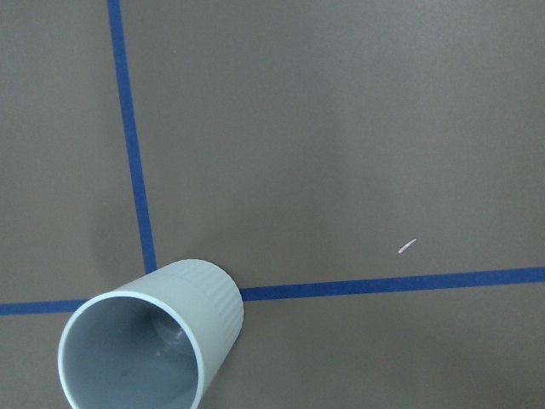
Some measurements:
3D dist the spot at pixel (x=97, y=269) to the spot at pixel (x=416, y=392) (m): 0.254
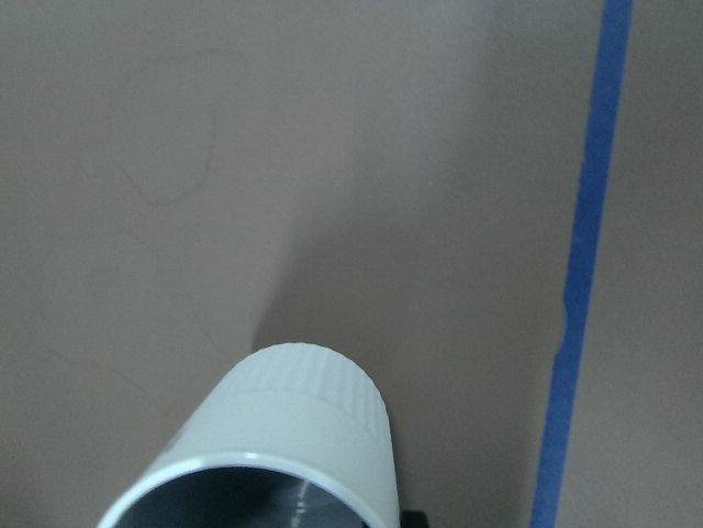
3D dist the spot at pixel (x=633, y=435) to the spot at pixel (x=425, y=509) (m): 0.097
